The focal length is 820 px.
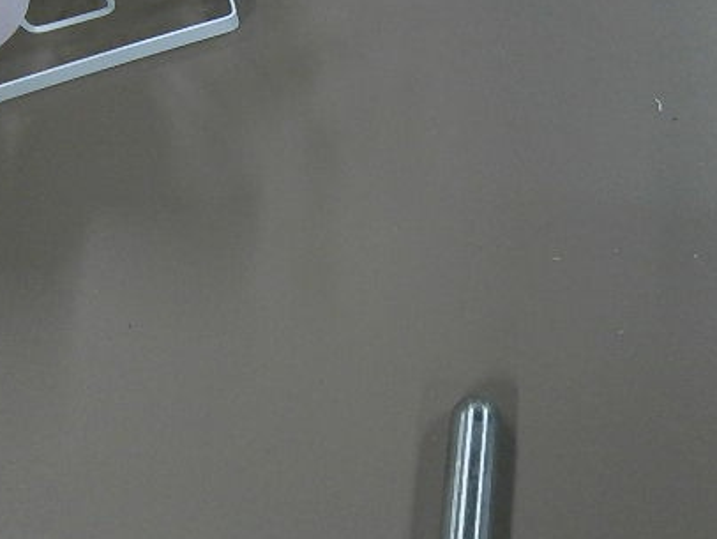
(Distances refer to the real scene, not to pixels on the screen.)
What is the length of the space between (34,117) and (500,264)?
0.247 meters

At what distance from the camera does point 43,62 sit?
0.432m

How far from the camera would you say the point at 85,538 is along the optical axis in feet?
1.274

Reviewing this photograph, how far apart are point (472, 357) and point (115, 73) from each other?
23.4 cm

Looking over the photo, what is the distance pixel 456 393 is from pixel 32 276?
21.3 centimetres

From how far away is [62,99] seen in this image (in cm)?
42.9

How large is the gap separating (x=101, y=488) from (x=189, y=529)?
4.5cm

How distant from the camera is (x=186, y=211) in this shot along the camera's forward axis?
16.48 inches

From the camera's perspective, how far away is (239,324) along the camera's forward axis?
40.8 cm

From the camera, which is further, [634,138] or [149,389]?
[634,138]

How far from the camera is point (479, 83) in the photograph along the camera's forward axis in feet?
1.430

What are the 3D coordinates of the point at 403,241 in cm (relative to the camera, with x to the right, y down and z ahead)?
(2.3, -1.4, 41.8)

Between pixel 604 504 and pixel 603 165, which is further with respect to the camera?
pixel 603 165

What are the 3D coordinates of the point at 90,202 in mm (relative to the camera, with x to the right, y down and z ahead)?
(-132, -34, 418)

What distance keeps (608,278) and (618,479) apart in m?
0.100

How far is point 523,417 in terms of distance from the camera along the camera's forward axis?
0.402 metres

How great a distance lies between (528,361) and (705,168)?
14.5 centimetres

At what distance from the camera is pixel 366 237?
41.8cm

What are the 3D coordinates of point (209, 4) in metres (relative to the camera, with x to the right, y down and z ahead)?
(-0.079, -0.141, 0.440)

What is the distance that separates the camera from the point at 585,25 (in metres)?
0.444

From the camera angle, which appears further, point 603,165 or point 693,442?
point 603,165
